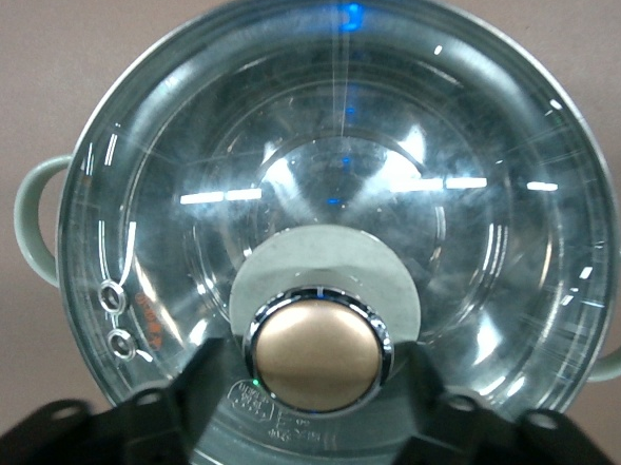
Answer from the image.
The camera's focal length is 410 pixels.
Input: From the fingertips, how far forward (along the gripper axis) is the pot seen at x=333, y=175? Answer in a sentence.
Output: I'd say 1.0 in.
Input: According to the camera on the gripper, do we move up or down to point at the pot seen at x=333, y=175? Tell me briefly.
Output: In the picture, up.
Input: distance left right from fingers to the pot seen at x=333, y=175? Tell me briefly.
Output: Just about 0.3 in right.
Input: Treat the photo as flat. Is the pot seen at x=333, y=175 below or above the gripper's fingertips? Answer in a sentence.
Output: In the photo, the pot seen at x=333, y=175 is above the gripper's fingertips.
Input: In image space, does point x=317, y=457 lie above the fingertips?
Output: No.
